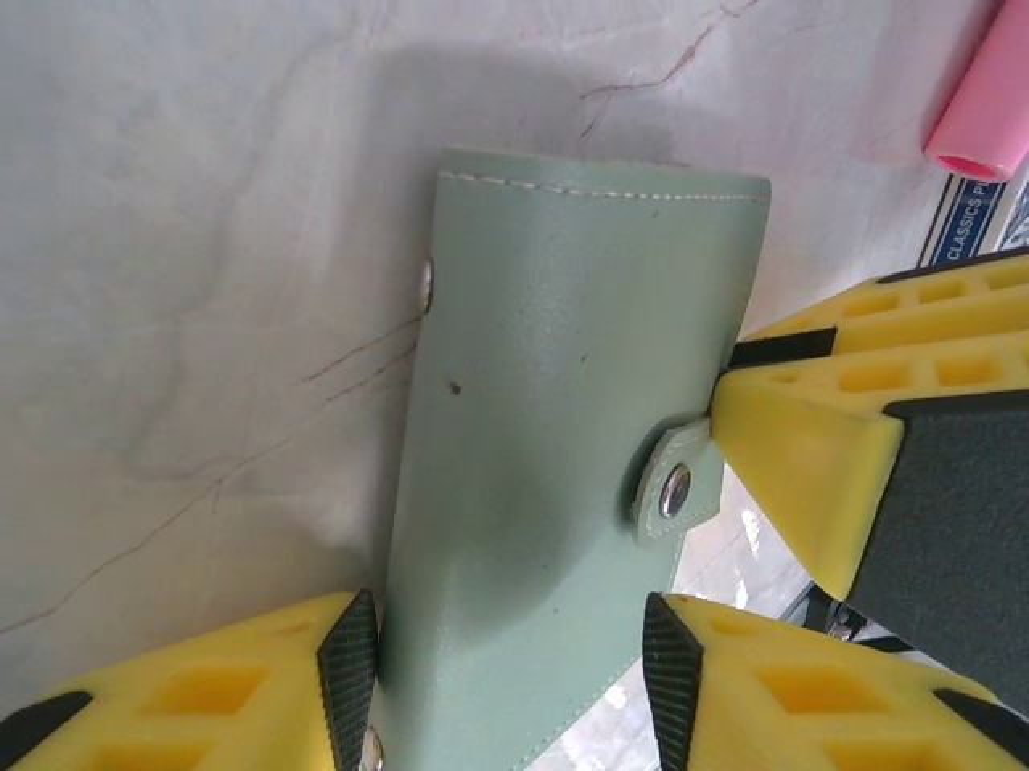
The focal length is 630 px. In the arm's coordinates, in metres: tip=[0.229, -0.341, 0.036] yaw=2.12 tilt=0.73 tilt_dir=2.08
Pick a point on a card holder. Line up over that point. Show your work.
Card holder: pixel (563, 402)
Where the gripper would land: (507, 623)
Offset right in the image ~ 0.009 m
Offset up in the image ~ 0.034 m
Image right, in the arm's axes = (cos(yaw), sin(yaw)) = (cos(2.12), sin(2.12)) = (-0.522, 0.853)
Image up, in the arm's axes = (-sin(yaw), cos(yaw)) = (-0.853, -0.522)
Move = offset right * image right + offset up * image up = 0.009 * (-0.522, 0.853) + 0.034 * (-0.853, -0.522) = (-0.034, -0.010) m
Target = tip + move = (0.229, -0.341) + (-0.034, -0.010) = (0.195, -0.351) m
Distance to move = sqrt((-0.034)**2 + (-0.010)**2) = 0.035 m
Already lined up (within 0.02 m)? 0.035 >= 0.02, so no
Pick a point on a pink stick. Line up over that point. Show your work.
Pink stick: pixel (984, 97)
Where the gripper would land: (507, 623)
Offset right in the image ~ 0.165 m
Offset up in the image ~ 0.065 m
Image right, in the arm's axes = (cos(yaw), sin(yaw)) = (cos(2.12), sin(2.12)) = (-0.522, 0.853)
Image up, in the arm's axes = (-sin(yaw), cos(yaw)) = (-0.853, -0.522)
Move = offset right * image right + offset up * image up = 0.165 * (-0.522, 0.853) + 0.065 * (-0.853, -0.522) = (-0.142, 0.107) m
Target = tip + move = (0.229, -0.341) + (-0.142, 0.107) = (0.087, -0.234) m
Distance to move = sqrt((-0.142)**2 + 0.107**2) = 0.178 m
Already lined up (within 0.02 m)? 0.178 >= 0.02, so no
